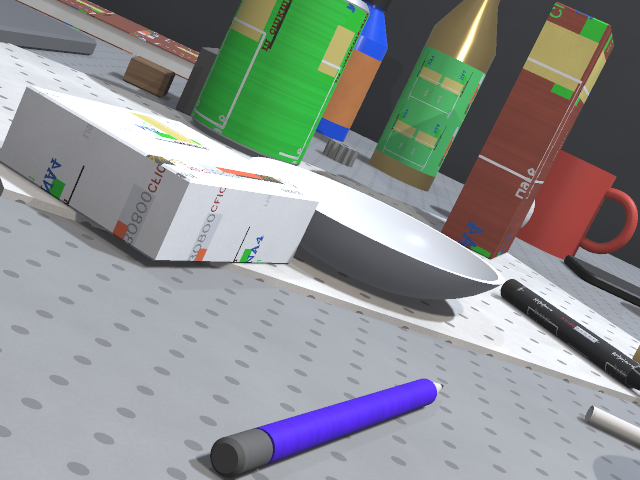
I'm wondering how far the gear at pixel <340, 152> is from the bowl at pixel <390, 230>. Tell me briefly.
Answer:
That's roughly 344 millimetres.
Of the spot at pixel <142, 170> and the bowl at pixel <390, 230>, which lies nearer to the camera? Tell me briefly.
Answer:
Looks like the spot at pixel <142, 170>.
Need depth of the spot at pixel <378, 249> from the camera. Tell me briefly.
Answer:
It's about 376 millimetres away.
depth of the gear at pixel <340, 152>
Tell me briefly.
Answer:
817 millimetres, roughly.
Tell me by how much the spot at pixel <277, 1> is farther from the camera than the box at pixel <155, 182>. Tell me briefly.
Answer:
Depth difference is 284 millimetres.
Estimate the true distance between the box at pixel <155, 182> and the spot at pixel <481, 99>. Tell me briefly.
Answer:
They're about 951 millimetres apart.
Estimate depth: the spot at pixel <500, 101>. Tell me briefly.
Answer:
Its depth is about 1208 millimetres.
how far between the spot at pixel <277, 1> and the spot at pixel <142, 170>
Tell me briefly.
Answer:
Somewhere around 306 millimetres.
